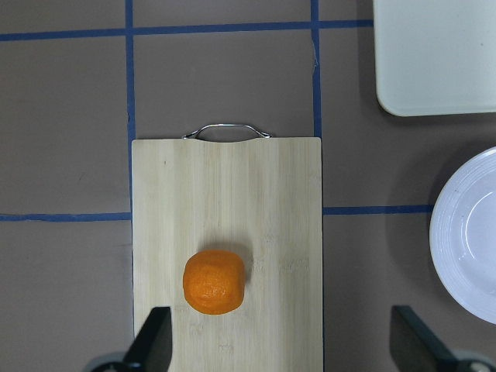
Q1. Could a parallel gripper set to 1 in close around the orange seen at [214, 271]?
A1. no

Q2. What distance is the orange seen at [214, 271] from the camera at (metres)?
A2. 0.395 m

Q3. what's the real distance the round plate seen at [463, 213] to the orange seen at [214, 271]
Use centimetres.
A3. 31.0 cm

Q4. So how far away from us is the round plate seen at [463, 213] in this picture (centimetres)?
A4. 43.8 cm

